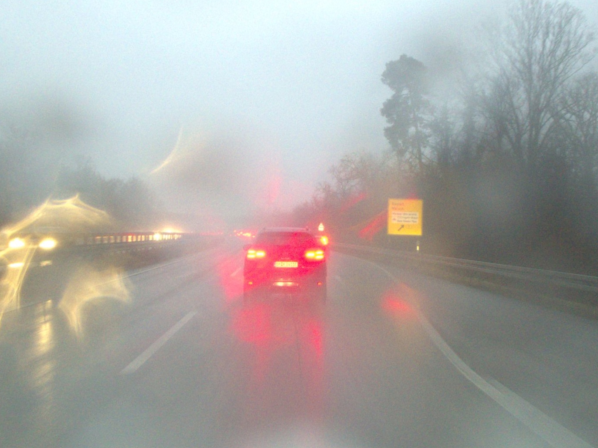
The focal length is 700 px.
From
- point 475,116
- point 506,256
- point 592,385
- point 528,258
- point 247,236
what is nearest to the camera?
point 592,385

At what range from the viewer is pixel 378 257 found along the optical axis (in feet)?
149

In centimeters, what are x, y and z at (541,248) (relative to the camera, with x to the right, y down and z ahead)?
(1066, 102, 3077)

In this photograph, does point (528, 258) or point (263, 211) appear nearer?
point (263, 211)

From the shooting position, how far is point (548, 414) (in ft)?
19.8

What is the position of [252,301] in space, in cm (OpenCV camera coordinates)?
(-93, 148, 1403)

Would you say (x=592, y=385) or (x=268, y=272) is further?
(x=268, y=272)

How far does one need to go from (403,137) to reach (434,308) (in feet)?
34.8

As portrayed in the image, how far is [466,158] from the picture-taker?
4440cm

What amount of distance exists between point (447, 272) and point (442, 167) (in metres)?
6.39

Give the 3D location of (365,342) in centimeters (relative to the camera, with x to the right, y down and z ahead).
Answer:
(427, 724, 4497)

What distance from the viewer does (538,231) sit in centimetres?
3039

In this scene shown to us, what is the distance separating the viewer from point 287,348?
45.7ft

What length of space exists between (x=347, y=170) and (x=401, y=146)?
12.3ft

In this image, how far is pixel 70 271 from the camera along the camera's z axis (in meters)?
21.2

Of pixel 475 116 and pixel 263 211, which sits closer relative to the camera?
pixel 263 211

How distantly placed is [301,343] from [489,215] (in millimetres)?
32811

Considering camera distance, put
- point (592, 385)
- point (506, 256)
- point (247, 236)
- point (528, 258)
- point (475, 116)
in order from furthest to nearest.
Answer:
point (475, 116) > point (506, 256) > point (528, 258) > point (247, 236) > point (592, 385)

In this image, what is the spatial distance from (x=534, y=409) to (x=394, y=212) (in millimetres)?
39150

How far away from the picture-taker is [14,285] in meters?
16.9

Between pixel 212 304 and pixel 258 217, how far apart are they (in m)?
1.87

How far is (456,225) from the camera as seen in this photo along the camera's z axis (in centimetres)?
4472

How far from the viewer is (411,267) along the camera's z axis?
148 feet
